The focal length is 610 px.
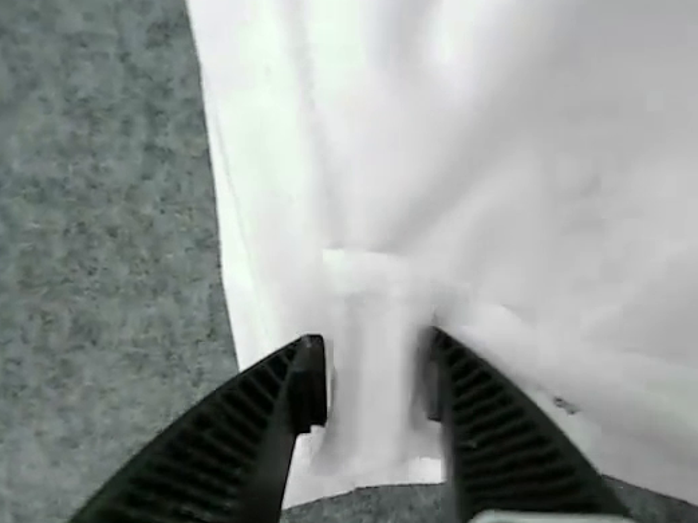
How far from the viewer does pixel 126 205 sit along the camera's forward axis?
130 mm

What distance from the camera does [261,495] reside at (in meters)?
0.09

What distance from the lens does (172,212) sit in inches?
5.13

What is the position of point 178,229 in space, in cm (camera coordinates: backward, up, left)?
(-13.1, 0.7, 3.7)

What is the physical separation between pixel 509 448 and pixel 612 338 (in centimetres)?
5.1

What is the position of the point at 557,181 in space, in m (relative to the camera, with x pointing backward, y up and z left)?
(-0.125, 0.016, -0.043)

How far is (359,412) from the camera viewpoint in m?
0.13

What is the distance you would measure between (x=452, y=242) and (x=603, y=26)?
5.1 centimetres

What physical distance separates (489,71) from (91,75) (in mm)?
80

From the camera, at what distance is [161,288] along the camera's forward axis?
134 millimetres

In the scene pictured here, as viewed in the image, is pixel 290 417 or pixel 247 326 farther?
pixel 247 326

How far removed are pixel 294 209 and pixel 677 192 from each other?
79mm

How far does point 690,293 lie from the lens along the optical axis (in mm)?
127

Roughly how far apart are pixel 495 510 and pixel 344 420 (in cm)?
5.8

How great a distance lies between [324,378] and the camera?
119 millimetres

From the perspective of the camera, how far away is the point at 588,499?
0.268 ft

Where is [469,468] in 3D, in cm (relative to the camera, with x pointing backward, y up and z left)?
(-8.8, -3.0, -1.7)

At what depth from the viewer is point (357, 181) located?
0.411 feet
